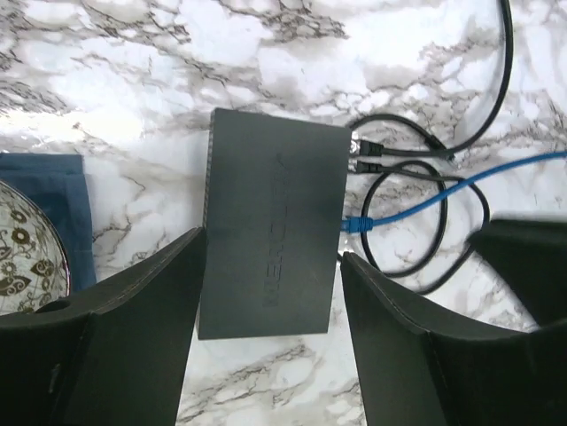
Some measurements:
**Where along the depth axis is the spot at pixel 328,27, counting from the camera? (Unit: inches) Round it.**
around 10 in

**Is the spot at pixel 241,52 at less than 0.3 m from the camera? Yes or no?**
yes

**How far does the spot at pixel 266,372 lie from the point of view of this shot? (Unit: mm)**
around 292 mm

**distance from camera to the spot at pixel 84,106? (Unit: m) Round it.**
around 0.21 m

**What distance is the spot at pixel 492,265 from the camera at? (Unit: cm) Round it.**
around 17 cm

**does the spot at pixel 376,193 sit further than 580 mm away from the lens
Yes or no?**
no

